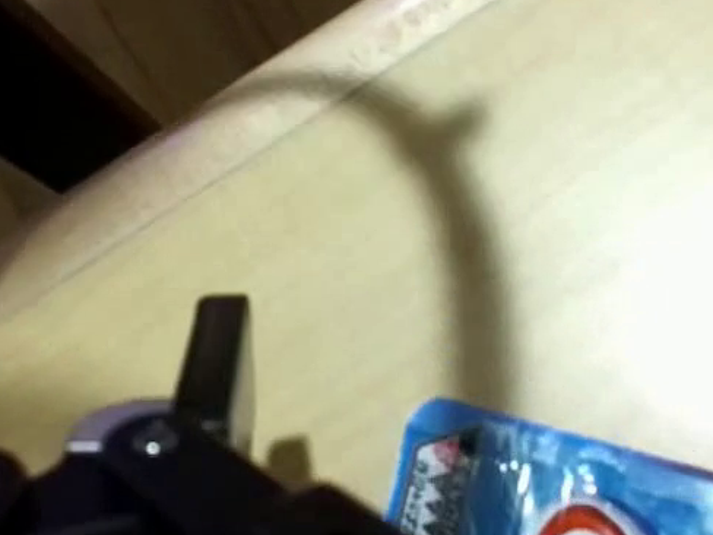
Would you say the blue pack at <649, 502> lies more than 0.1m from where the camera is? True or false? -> True.
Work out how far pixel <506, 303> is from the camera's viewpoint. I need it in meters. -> 0.209m.
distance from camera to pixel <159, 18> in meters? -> 1.132m.
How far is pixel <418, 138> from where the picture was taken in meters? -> 0.224m.
